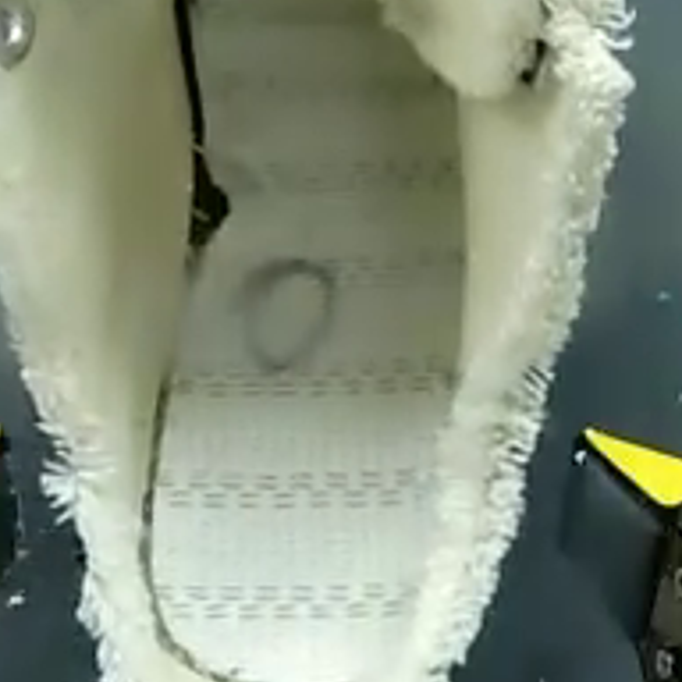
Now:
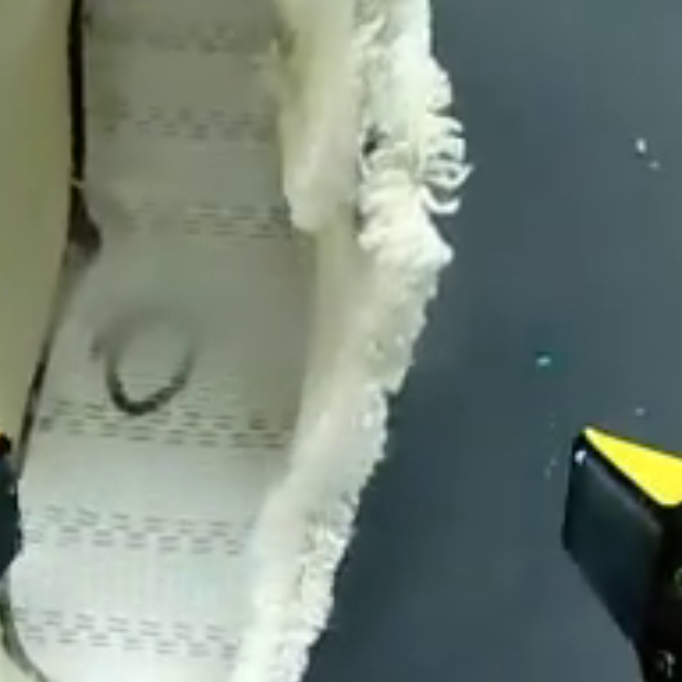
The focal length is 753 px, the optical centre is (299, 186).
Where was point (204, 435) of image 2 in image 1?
[349, 384]
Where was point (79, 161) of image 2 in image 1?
[199, 132]
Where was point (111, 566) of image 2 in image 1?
[259, 530]
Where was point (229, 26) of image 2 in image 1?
[334, 0]
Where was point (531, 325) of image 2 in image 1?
[646, 262]
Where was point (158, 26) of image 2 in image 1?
[264, 1]
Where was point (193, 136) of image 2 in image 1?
[309, 100]
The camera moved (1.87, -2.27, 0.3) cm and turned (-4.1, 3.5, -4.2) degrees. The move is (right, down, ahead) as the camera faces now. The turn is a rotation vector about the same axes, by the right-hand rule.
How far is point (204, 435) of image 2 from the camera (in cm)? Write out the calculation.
Match in image 1: (349, 384)
Lens distortion: too large to triangulate
Depth by eye ~ 15.6 cm
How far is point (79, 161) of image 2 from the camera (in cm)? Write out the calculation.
Match in image 1: (199, 132)
Lens distortion: small
With the camera's turn undone = (199, 132) rotated by (4.1, -3.5, 4.2) degrees = (157, 68)
Parallax in y = 68 - 161 = -93 px
Pixels from centre = 68 - 186 = -118 px
Depth = (focal length * move down - pixels from centre * move ahead) / parallax = (753 * (-2.27) - (-118) * 0.3) / (-93) = (-1709.31 - (-35.4)) / (-93) = -1673.91 / (-93) = 18.0 cm
